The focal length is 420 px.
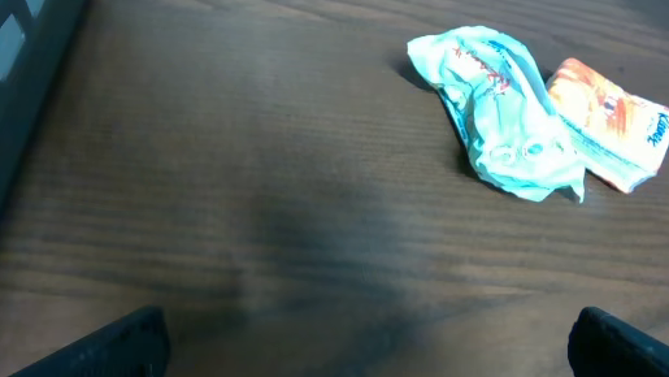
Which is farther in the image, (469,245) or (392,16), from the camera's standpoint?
(392,16)

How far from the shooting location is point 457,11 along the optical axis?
11.61 inches

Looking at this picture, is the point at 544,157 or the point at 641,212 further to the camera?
the point at 641,212

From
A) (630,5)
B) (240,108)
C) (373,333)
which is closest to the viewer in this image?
(373,333)

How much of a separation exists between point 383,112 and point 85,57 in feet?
0.534

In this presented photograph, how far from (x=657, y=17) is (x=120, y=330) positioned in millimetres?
429

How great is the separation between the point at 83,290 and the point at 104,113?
8.9 cm

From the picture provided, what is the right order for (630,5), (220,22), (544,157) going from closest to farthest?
1. (544,157)
2. (220,22)
3. (630,5)

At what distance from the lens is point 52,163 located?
7.87 inches

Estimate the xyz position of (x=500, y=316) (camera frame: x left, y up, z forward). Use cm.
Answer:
(-7.7, -5.9, 19.1)

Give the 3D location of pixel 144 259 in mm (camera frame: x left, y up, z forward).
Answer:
(80, -30, 184)

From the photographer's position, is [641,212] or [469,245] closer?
[469,245]

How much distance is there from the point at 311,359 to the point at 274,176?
3.42 inches

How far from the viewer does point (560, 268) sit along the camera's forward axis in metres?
0.207

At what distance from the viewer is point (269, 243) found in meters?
0.194

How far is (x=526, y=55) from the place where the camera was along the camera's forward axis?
217mm

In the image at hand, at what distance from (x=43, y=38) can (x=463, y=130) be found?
0.206 metres

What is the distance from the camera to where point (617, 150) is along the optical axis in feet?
0.705

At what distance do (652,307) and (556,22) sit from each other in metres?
0.213

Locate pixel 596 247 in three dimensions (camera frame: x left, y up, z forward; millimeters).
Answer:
(-140, -32, 215)

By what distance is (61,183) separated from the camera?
196mm

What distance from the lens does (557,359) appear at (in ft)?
0.605

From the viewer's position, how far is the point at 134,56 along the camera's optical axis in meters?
0.236
